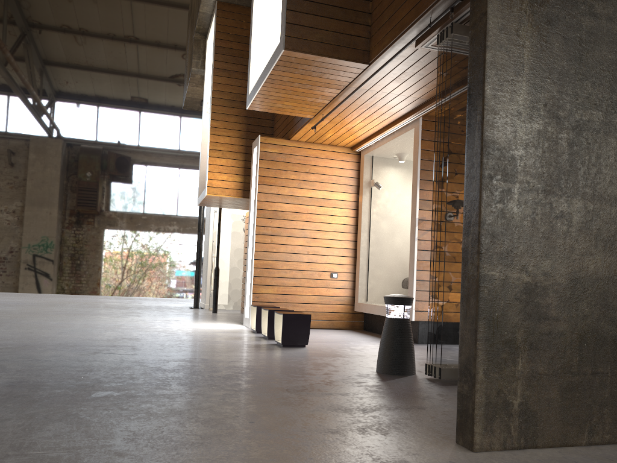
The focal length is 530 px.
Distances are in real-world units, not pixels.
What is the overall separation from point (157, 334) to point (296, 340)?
196cm

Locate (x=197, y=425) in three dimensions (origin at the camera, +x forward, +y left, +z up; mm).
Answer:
(2756, 574, -866)

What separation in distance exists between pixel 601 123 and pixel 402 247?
627cm

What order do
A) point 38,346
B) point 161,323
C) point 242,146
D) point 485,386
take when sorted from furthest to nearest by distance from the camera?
point 242,146 > point 161,323 > point 38,346 > point 485,386

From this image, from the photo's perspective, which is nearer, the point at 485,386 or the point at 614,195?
the point at 485,386

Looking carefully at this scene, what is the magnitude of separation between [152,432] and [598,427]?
225 cm

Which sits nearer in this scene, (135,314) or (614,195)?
(614,195)

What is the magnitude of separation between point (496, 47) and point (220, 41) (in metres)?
7.95

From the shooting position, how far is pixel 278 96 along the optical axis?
6.66 m

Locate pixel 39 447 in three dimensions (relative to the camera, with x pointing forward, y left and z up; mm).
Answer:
(2315, 1167, -819)

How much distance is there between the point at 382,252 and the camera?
8.93 m

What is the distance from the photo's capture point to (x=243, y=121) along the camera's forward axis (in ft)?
31.8

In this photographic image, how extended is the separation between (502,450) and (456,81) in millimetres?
3082

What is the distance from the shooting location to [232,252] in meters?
12.7

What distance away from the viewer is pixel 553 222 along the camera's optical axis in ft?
8.82

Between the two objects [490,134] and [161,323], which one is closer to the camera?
[490,134]

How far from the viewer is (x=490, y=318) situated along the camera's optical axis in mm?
2563

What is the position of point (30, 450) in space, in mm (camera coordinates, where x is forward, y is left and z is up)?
(2271, 1183, -816)

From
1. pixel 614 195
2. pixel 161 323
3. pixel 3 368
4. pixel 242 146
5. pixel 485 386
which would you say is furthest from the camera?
pixel 242 146

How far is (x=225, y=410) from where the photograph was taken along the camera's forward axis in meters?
3.11

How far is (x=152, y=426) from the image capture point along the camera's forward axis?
107 inches

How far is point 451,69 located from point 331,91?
7.23 feet

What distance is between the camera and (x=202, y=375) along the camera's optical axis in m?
4.16
